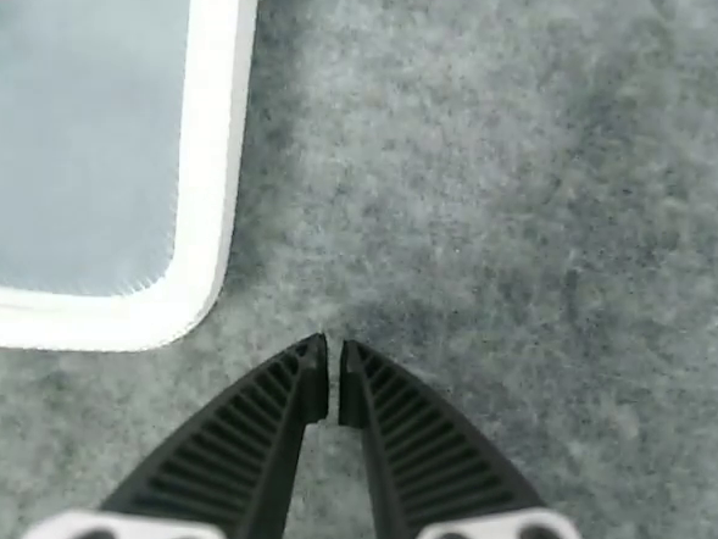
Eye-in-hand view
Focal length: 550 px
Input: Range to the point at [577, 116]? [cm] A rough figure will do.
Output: 14
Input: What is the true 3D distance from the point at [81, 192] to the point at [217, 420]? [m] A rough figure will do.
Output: 0.07
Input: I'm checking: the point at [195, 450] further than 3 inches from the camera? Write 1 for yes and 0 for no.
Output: 1
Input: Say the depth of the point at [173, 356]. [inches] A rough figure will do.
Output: 6
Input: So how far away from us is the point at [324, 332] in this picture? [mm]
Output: 140
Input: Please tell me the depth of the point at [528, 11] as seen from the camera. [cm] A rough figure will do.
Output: 15
